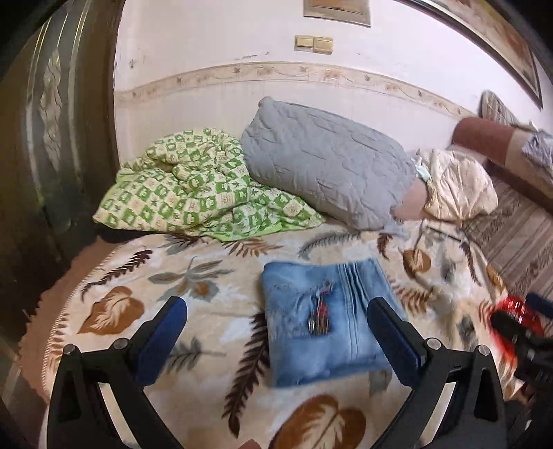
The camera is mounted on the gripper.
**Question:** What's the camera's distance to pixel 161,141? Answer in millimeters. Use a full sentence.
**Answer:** The z-distance from the camera to pixel 161,141 is 610mm.

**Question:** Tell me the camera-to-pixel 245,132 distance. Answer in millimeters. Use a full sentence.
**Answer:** The camera is separated from pixel 245,132 by 706mm.

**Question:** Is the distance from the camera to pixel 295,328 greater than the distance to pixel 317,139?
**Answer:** No.

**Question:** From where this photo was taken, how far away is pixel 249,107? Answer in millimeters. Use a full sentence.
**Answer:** Along the camera's viewing axis, pixel 249,107 is 832mm out.

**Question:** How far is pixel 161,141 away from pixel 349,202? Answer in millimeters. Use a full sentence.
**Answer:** Pixel 161,141 and pixel 349,202 are 651mm apart.

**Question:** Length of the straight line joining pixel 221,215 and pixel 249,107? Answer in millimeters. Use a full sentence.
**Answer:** A string stretched from pixel 221,215 to pixel 249,107 would measure 592mm.

